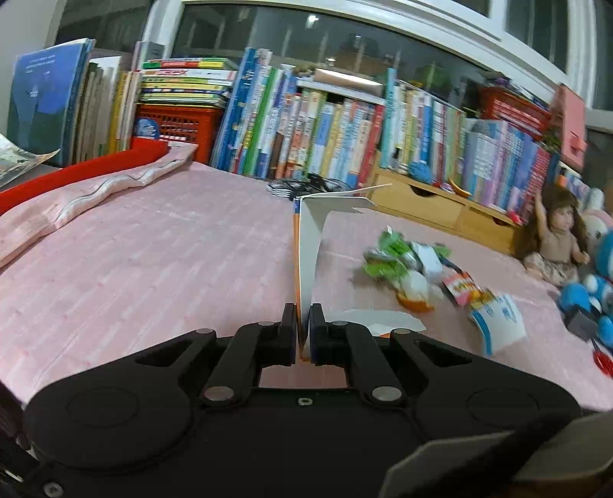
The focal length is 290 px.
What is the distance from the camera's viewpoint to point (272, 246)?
346 mm

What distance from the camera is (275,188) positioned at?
0.551 meters

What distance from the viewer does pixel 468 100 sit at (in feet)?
2.475

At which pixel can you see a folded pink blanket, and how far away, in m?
(77, 199), 0.281 m

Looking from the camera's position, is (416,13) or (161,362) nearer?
(161,362)

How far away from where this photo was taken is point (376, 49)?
74.1 centimetres

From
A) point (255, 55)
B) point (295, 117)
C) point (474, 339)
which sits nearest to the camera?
point (474, 339)

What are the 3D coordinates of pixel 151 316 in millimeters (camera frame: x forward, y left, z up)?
(196, 119, -58)

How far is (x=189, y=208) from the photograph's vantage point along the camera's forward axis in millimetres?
391

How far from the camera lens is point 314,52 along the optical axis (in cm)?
77.5

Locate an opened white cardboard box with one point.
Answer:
(310, 245)

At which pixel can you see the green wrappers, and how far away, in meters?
[390, 256], 0.317 meters

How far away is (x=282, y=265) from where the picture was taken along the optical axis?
0.314 metres

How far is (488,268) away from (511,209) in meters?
0.300

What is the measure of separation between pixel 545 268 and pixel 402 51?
0.754m

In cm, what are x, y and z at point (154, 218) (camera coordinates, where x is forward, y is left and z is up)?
(33.3, 19.3, 3.0)

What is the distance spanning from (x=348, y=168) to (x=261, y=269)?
43.0 centimetres

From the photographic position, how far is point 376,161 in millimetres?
623

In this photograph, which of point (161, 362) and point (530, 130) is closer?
point (161, 362)

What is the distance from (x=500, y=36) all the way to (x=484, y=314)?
84.7cm
